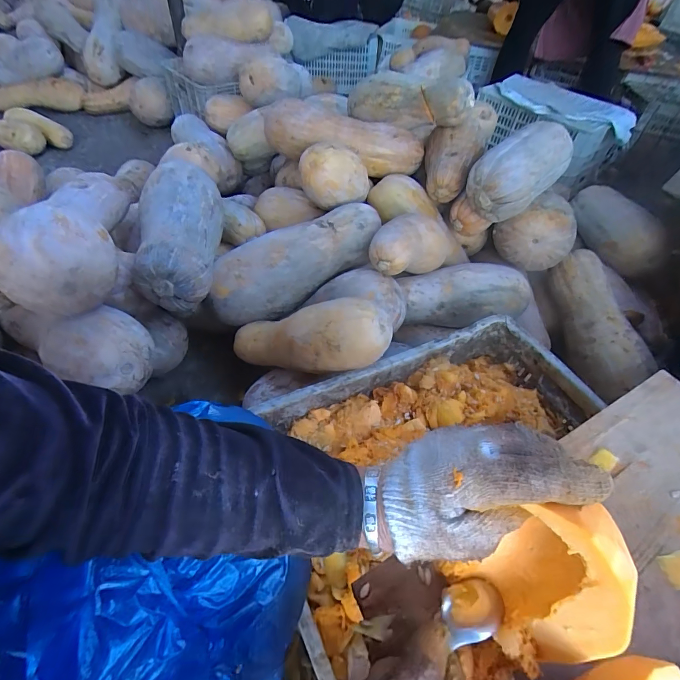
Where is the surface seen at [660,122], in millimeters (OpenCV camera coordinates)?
(1510, -1027, 1806)

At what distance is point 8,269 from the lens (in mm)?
565

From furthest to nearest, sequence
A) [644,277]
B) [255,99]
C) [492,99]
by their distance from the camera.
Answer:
[492,99]
[255,99]
[644,277]

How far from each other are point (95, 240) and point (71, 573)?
0.492 m

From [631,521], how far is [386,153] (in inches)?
36.73

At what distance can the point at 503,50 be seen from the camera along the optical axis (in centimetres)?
175.0

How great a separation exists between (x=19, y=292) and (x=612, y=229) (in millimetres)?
1357

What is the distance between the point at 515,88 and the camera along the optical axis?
162.4cm

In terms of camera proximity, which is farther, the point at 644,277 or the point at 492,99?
the point at 492,99

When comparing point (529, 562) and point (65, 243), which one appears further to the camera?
point (65, 243)

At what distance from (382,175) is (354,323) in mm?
644

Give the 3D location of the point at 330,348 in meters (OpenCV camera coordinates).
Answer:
(-0.015, 0.013, 0.593)

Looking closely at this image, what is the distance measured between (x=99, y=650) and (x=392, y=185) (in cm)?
98.2

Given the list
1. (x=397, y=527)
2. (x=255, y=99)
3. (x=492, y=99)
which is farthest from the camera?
(x=492, y=99)

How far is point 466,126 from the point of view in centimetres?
96.8

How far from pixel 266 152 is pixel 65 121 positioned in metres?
1.550

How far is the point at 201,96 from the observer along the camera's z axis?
57.95 inches

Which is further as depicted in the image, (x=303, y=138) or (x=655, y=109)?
(x=655, y=109)

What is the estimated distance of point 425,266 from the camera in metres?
0.877

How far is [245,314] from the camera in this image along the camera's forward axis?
80.2 centimetres

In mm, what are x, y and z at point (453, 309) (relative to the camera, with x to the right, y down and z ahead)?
(257, -69, 867)

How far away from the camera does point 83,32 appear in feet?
6.031

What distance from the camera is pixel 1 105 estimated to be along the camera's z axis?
188.3 cm
